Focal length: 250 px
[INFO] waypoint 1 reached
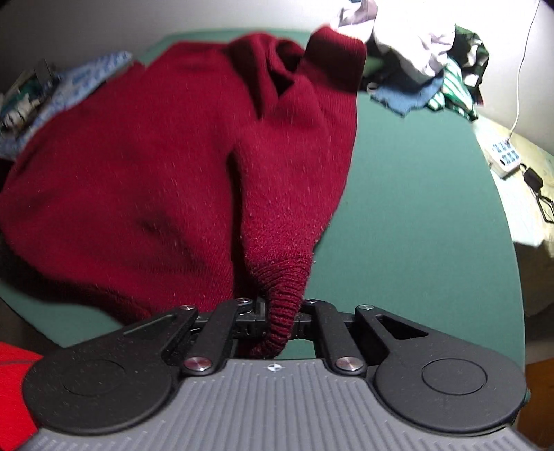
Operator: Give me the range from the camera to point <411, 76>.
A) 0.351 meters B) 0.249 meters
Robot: A) 0.351 meters
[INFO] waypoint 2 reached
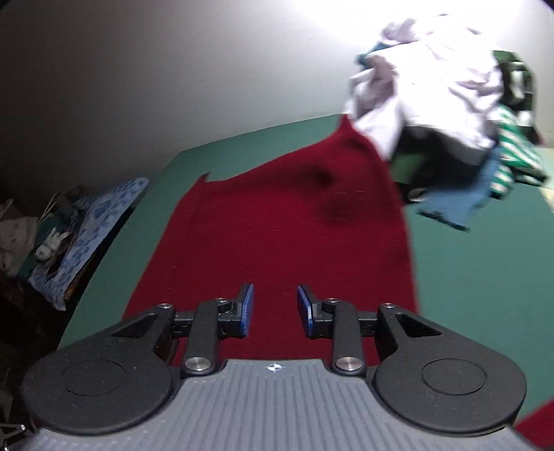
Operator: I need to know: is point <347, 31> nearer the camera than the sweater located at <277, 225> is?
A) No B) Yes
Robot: A) No
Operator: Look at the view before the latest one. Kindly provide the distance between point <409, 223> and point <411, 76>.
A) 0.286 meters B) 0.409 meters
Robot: A) 0.286 meters
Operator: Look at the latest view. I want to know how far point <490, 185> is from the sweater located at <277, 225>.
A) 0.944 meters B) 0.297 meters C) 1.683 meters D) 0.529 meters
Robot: B) 0.297 meters
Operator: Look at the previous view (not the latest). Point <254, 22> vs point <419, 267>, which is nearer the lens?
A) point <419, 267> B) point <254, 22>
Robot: A) point <419, 267>
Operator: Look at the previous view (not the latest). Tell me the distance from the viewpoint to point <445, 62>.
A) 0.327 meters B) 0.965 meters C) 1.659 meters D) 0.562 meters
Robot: A) 0.327 meters
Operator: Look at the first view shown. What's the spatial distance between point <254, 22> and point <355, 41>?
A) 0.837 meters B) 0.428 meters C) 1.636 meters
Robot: B) 0.428 meters
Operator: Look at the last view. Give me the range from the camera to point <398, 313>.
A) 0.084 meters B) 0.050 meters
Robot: A) 0.084 meters
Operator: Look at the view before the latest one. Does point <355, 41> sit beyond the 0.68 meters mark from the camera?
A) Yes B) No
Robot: B) No
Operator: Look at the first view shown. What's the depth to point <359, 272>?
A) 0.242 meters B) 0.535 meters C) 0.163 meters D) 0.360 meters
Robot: A) 0.242 meters
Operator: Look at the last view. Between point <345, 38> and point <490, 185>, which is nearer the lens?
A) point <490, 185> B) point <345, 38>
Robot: A) point <490, 185>
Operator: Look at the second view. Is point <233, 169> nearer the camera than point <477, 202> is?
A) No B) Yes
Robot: A) No
